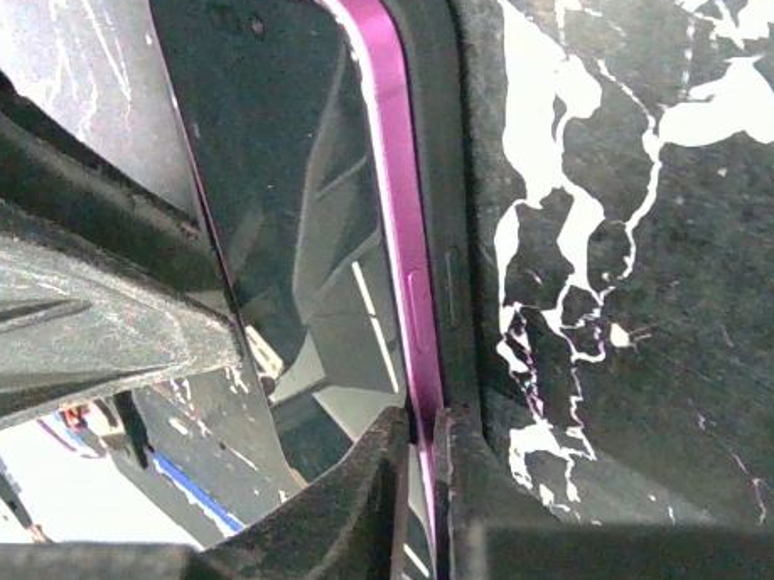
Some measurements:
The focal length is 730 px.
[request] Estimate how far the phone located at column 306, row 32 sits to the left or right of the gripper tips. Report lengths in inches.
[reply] Best guess: 0.6 inches left.
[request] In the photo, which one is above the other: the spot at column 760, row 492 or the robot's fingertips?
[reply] The robot's fingertips appear above the spot at column 760, row 492 in the photo.
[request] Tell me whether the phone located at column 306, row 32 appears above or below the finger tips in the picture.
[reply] The phone located at column 306, row 32 appears above the finger tips in the picture.
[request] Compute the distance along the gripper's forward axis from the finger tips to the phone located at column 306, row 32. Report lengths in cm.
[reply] Around 2.7 centimeters to go.
